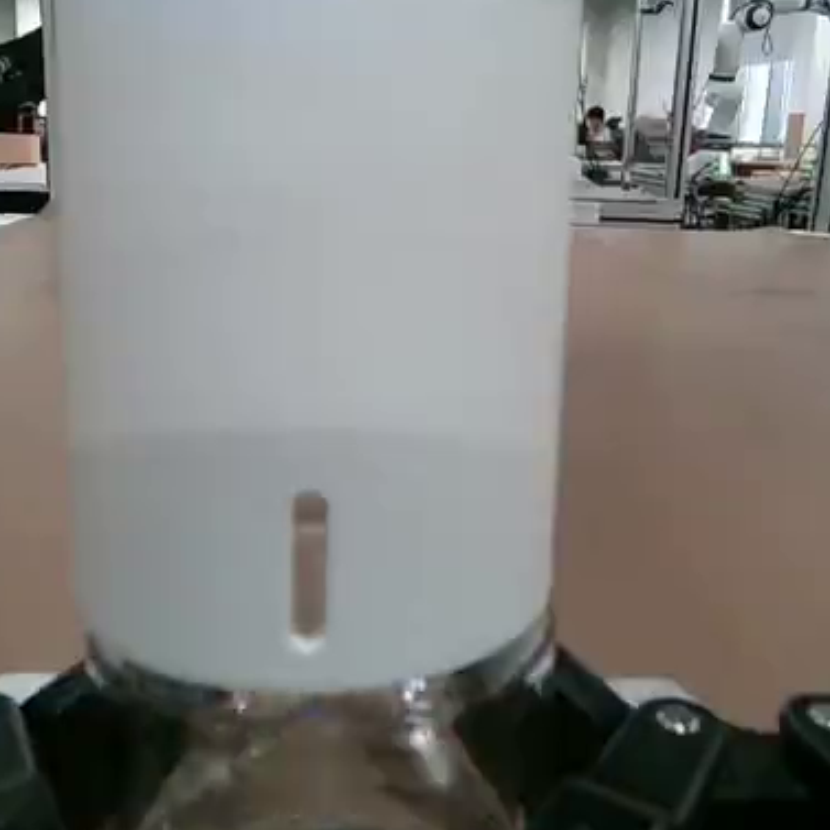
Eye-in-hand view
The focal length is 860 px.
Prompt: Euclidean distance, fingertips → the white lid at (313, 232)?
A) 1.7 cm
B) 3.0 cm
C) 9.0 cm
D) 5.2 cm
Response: C)

